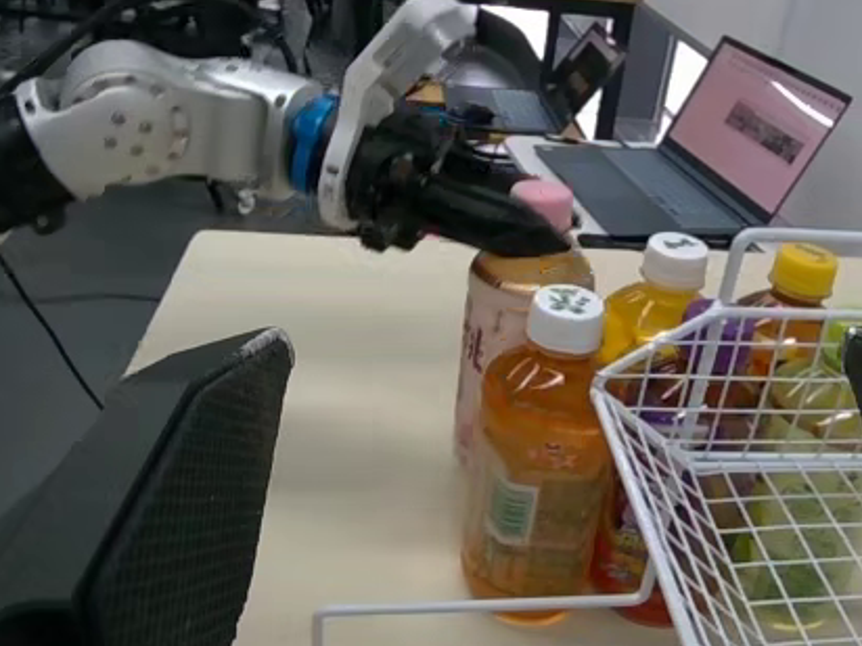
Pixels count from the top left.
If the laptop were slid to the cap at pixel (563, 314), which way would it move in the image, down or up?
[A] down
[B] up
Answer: A
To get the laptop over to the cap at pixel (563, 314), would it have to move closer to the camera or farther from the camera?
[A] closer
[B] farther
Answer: A
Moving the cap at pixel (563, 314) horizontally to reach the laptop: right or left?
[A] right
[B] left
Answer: A
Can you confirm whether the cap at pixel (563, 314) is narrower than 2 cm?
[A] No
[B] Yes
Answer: A
